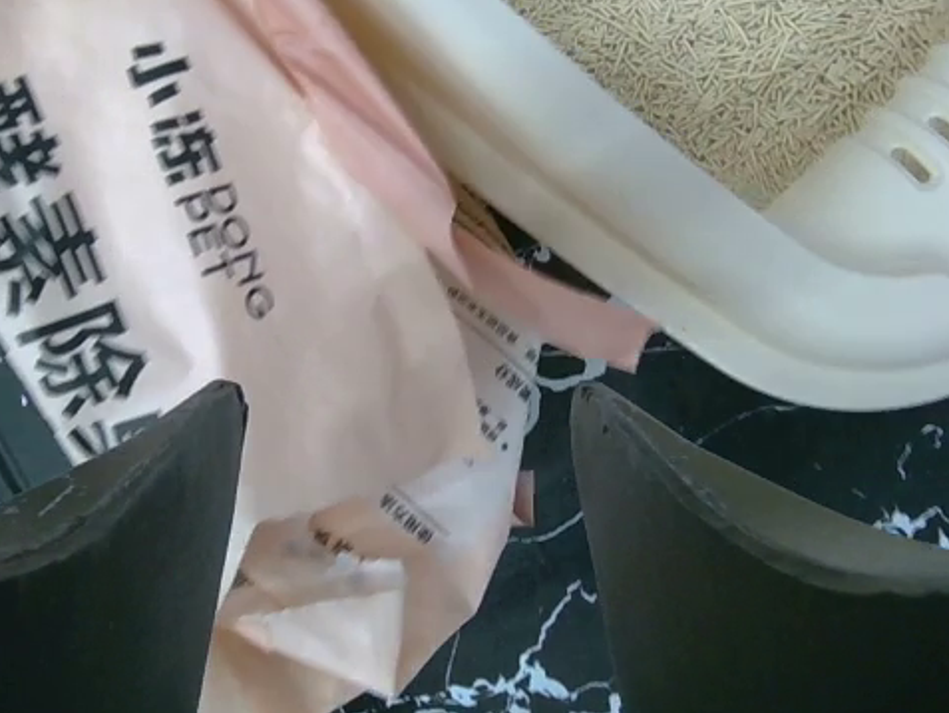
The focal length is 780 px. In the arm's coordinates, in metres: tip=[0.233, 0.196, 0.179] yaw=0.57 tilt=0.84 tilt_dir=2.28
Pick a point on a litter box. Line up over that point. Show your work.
Litter box: pixel (886, 285)
Where the gripper would land: (447, 369)
Gap right in the image ≈ 0.110 m
Gap up in the image ≈ 0.021 m
Image right, in the arm's axes = (cos(yaw), sin(yaw)) = (cos(0.57), sin(0.57)) = (0.842, 0.540)
Image up, in the arm's axes = (-sin(yaw), cos(yaw)) = (-0.540, 0.842)
Move = gap right · image right + gap up · image up = 0.110 · (0.842, 0.540) + 0.021 · (-0.540, 0.842) = (0.081, 0.077) m
Target = tip + move = (0.233, 0.196) + (0.081, 0.077) = (0.314, 0.273) m
Length of the move = √(0.081² + 0.077²) = 0.112 m
Lined up to begin with (within 0.02 m)? 0.112 ≥ 0.02, so no
